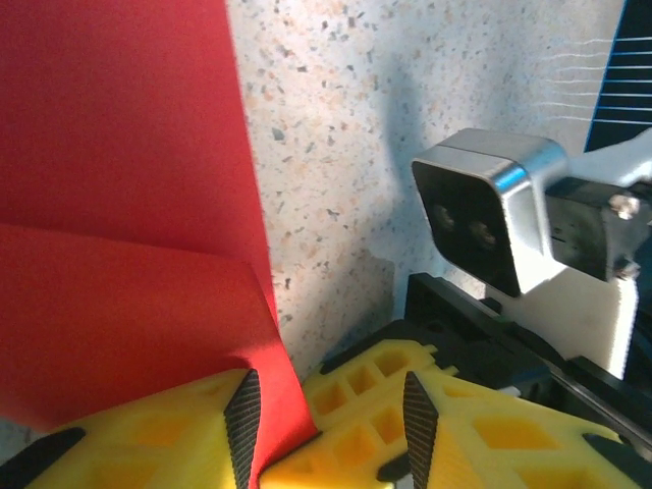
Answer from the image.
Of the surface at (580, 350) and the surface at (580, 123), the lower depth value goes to the surface at (580, 350).
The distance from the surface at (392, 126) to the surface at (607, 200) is 73 mm.
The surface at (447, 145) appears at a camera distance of 122 mm.
